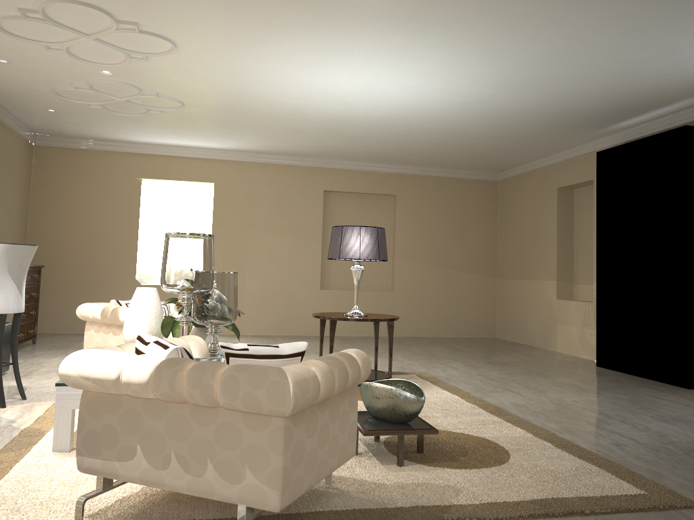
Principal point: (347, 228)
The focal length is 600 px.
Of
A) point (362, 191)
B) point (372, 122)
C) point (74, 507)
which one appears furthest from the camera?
point (362, 191)

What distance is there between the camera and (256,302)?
25.5 ft

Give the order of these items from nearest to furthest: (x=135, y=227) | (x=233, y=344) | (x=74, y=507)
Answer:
(x=233, y=344), (x=74, y=507), (x=135, y=227)

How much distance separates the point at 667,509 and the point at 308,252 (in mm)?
6066

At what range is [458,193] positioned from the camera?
853 cm

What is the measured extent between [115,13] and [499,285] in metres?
6.38

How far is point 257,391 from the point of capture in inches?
64.9

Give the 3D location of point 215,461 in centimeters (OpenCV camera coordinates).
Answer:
(-38, 68, 173)

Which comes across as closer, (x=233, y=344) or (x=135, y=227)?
(x=233, y=344)

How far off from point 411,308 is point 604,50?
4.91 metres

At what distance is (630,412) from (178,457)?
125 inches

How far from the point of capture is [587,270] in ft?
22.7

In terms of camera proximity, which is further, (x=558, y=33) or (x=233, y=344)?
(x=558, y=33)

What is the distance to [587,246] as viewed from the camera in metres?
6.96

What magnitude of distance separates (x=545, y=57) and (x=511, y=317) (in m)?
4.72

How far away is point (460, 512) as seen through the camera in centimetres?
208

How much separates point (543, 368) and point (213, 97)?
155 inches

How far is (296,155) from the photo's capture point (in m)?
7.95

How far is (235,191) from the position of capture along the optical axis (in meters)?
7.82

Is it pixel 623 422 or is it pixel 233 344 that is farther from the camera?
pixel 623 422

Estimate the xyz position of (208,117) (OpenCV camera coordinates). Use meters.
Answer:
(-1.41, -1.13, 6.13)

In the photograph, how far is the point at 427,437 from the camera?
303cm

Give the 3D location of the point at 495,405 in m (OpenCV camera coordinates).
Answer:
(0.95, 1.14, 3.83)
